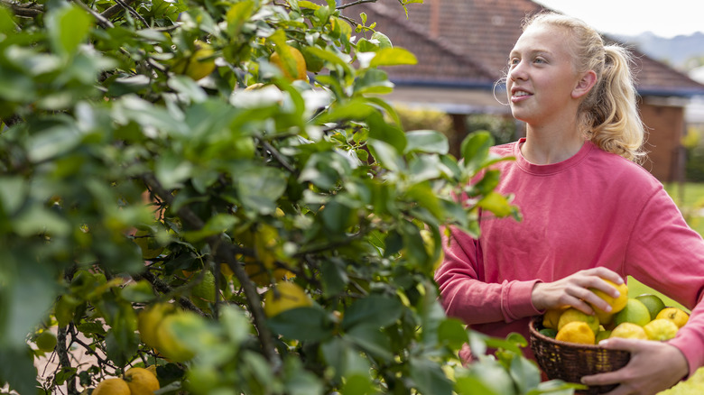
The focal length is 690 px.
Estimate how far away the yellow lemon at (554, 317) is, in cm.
172.5
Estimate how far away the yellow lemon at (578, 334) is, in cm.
154.1
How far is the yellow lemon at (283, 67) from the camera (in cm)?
127.7
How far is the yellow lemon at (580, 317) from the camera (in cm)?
162.1
